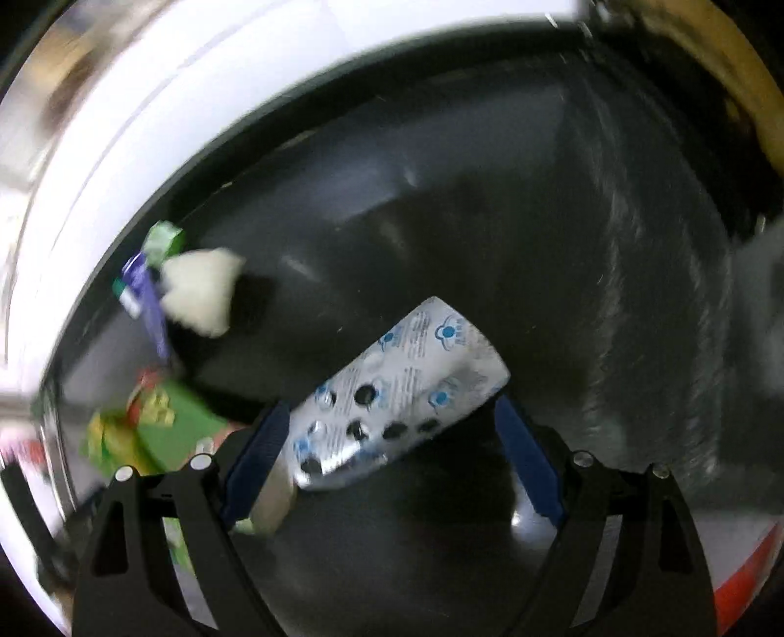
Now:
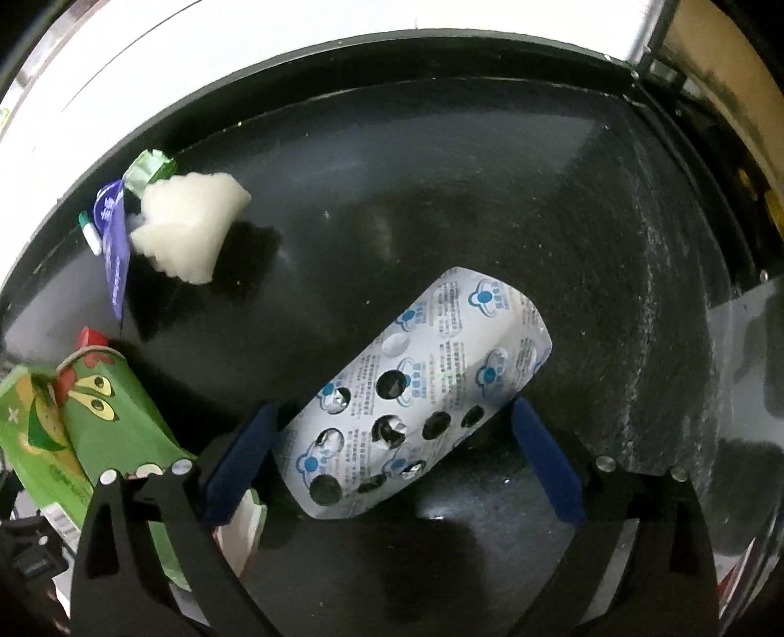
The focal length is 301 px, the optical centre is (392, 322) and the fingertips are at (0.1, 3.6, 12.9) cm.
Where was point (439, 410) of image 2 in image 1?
[397, 421]
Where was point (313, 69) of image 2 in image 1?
[272, 122]
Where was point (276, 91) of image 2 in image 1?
[249, 150]
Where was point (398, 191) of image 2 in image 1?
[373, 220]
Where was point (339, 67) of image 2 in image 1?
[294, 116]
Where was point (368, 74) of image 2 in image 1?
[322, 113]
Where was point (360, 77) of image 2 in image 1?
[315, 118]
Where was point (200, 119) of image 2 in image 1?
[194, 189]
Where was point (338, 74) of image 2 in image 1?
[295, 122]
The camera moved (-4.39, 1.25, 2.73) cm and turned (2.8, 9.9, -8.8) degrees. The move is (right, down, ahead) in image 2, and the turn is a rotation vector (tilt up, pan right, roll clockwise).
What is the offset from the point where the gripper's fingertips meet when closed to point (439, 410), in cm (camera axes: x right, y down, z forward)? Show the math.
Match in image 1: (397, 421)
Lens distortion: small
With the camera's turn undone = (397, 421) rotated by (-2.8, -9.9, 8.8) degrees = (327, 435)
Parallax in x = 327 - 439 = -112 px
Pixels from centre = 327 - 392 = -65 px
Depth = (focal length * move right - pixels from centre * move ahead) / parallax = (301 * (-4.39) - (-65) * 2.73) / (-112) = (-1321.39 - (-177.45)) / (-112) = -1143.94 / (-112) = 10.2 cm
Right of the camera ~ 1.7 cm
Down from the camera ~ 3.1 cm
Offset = (right, down, depth) - fingertips = (1.7, 3.1, 10.2) - (0.1, 3.6, 12.9) = (1.6, -0.5, -2.7) cm
Would the fingertips close on that exact spot? maybe
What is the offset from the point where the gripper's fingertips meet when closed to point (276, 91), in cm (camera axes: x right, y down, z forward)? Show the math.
Match in image 1: (249, 150)
Lens distortion: too large to triangulate
Depth by eye ~ 15.9 cm
Right of the camera ~ -8.5 cm
Down from the camera ~ -16.8 cm
Offset = (right, down, depth) - fingertips = (-8.5, -16.8, 15.9) - (0.1, 3.6, 12.9) = (-8.6, -20.4, 3.0) cm
Would the fingertips close on that exact spot? no
